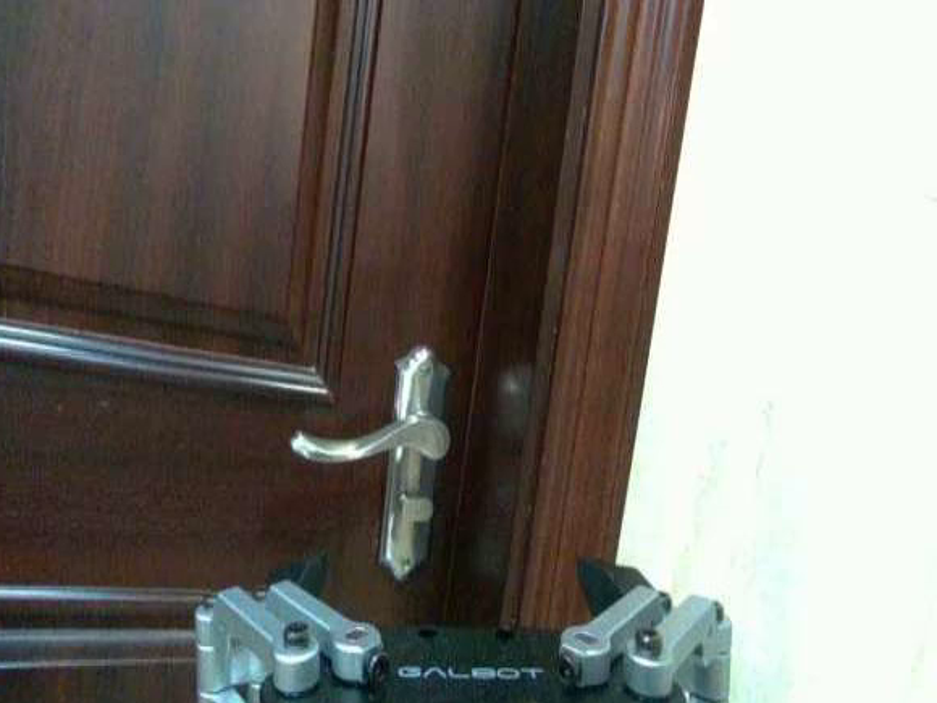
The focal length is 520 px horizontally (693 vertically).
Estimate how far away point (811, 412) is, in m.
0.442
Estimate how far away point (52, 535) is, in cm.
35.9
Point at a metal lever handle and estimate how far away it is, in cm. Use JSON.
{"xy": [417, 432], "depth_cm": 38.7}
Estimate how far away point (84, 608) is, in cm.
37.0
